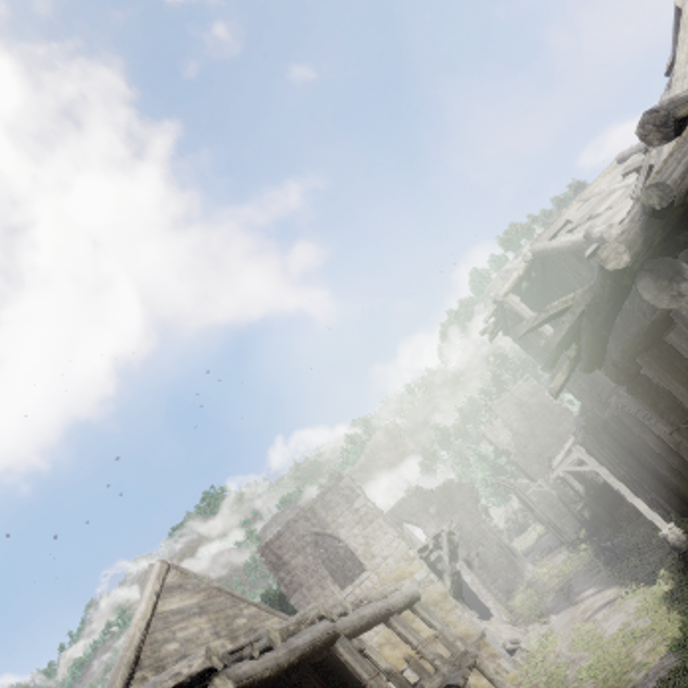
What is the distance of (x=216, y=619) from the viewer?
16.3 metres

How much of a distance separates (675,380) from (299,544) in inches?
999

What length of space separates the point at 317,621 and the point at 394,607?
4502 millimetres

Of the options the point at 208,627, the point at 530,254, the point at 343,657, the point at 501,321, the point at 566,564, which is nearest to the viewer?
the point at 343,657

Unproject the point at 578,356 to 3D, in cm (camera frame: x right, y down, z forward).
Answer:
(360, 19, 1085)

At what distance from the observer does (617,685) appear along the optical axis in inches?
630

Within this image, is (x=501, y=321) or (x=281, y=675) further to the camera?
(x=501, y=321)

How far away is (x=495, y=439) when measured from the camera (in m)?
58.9

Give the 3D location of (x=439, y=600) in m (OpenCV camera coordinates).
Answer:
(3.93, 11.42, 29.60)

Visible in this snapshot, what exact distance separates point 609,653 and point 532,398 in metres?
36.7

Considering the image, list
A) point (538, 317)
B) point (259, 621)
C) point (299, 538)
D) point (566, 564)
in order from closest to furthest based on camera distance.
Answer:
point (538, 317) < point (259, 621) < point (299, 538) < point (566, 564)

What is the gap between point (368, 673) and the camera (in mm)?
14292

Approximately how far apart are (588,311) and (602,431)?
23693 millimetres

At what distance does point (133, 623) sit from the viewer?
45.6 ft

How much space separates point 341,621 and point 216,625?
322 centimetres

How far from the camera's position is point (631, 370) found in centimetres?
1053

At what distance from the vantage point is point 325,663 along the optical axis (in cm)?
1838

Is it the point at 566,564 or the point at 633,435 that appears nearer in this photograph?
the point at 633,435

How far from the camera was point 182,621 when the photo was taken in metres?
15.2

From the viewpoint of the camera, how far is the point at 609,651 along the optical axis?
2005 cm

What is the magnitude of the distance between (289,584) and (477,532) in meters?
25.9

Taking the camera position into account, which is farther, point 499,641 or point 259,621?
point 499,641

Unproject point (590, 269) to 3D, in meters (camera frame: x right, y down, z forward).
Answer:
(8.03, -2.53, 23.00)
